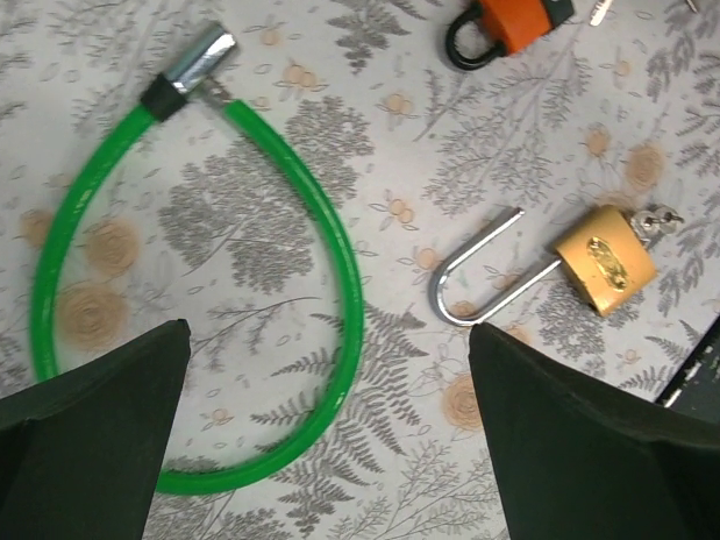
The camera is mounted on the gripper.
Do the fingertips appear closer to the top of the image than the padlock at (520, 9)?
no
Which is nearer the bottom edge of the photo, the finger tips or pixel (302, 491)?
pixel (302, 491)
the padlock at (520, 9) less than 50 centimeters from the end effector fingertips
yes
